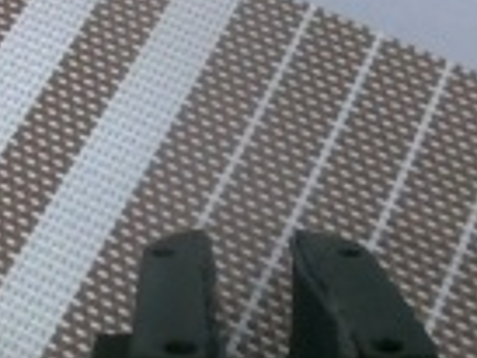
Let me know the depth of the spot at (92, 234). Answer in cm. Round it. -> 12 centimeters.
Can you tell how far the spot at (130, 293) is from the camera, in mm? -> 114 millimeters.
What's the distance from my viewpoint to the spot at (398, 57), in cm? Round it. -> 13 centimeters.
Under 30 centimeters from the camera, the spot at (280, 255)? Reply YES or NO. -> YES.
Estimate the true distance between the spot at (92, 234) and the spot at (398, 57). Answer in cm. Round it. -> 6 centimeters.
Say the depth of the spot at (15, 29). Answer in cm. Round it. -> 13 centimeters.
